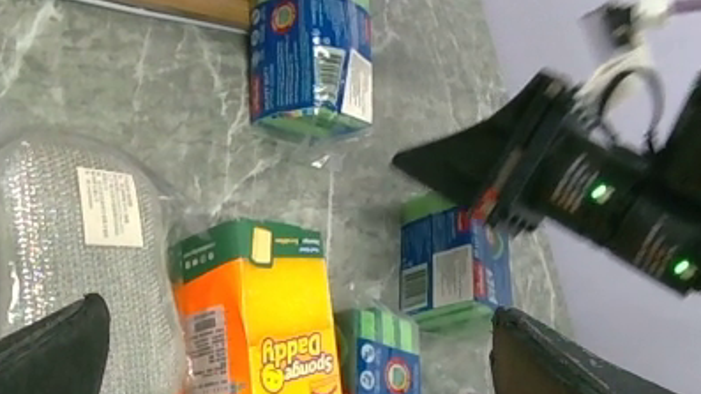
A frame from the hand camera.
Please estimate how far the blue-green sponge pack at [313, 52] lies ahead of the gripper tips along its pointing axis. Report lengths in centimeters. about 33.1 centimetres
Please estimate how far the orange-yellow pack at [249, 278] lies ahead of the gripper tips along its pointing axis. Report lengths in centimeters. about 14.7 centimetres
Lateral offset direction of the orange-yellow pack at [249, 278] relative to the TCP: left or right? left
